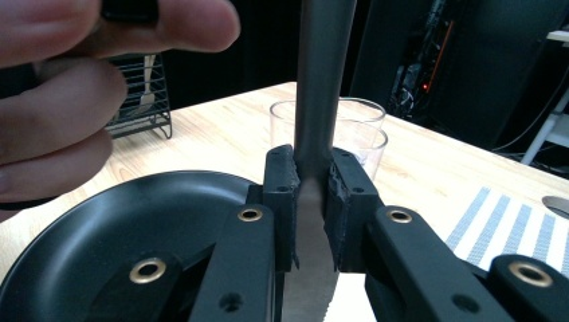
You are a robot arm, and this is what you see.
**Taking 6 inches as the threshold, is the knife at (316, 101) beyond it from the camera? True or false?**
False.

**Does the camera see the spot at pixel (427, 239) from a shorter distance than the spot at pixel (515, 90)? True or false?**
True.

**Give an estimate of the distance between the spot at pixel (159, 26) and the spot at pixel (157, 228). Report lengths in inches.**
8.6 inches.

